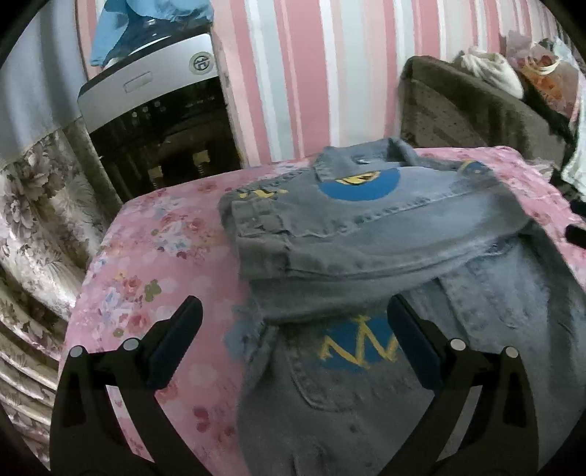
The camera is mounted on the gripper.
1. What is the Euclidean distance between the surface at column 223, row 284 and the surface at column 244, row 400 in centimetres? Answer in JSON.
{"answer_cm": 12.2}
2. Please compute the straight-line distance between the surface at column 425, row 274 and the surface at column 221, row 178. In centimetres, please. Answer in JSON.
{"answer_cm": 34.5}
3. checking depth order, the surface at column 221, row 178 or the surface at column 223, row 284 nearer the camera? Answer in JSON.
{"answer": "surface at column 223, row 284"}
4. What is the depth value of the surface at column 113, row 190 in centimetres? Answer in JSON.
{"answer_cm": 49.3}
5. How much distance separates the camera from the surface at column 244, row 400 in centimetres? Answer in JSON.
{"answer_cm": 12.7}
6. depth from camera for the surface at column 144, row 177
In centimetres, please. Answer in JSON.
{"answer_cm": 49.9}
